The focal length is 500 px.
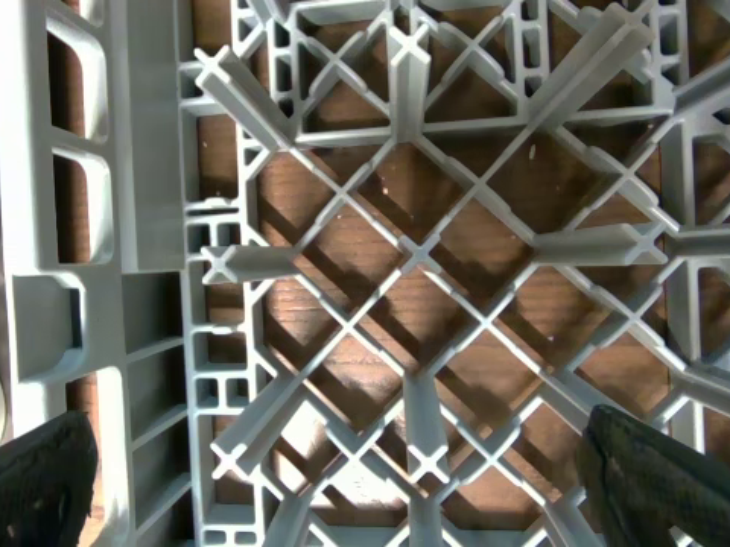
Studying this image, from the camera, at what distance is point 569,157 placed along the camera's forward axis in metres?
0.21

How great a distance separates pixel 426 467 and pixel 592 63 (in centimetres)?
11.4

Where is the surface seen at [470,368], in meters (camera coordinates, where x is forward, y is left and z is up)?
(0.219, -0.045, -0.041)

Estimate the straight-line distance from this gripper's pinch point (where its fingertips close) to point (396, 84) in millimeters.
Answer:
100

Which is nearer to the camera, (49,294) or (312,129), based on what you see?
(49,294)

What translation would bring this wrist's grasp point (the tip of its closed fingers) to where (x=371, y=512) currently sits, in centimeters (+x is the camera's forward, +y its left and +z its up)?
(13.0, -1.0, -7.4)

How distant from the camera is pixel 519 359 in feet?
0.71

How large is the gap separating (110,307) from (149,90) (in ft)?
0.29

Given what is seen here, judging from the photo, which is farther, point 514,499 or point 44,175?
point 514,499

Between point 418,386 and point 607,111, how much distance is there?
0.13 m

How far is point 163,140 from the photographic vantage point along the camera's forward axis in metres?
0.19

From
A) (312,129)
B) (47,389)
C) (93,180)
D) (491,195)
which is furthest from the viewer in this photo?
(312,129)

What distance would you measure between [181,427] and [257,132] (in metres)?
0.13

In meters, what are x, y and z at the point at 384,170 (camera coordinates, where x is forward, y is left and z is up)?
(0.218, -0.008, 0.045)

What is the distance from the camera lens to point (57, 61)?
8.89 inches

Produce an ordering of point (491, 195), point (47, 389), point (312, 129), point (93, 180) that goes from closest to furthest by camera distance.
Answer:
point (47, 389)
point (93, 180)
point (491, 195)
point (312, 129)

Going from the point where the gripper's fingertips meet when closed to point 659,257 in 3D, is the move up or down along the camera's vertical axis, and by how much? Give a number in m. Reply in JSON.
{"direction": "up", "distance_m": 0.038}

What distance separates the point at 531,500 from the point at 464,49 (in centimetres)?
19.0

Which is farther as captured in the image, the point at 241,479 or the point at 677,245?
the point at 241,479

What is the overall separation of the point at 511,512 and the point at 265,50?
229 mm

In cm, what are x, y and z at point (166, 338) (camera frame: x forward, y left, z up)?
(20.8, 8.6, -2.8)

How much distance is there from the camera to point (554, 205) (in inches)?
8.46

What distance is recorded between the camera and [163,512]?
18.9 centimetres

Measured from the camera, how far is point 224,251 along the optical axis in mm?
135

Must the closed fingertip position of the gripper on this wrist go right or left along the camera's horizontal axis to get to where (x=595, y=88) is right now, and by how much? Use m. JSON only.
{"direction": "right", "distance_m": 0.076}

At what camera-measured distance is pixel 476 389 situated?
21.9 cm

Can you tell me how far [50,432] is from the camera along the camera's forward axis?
7.8 centimetres
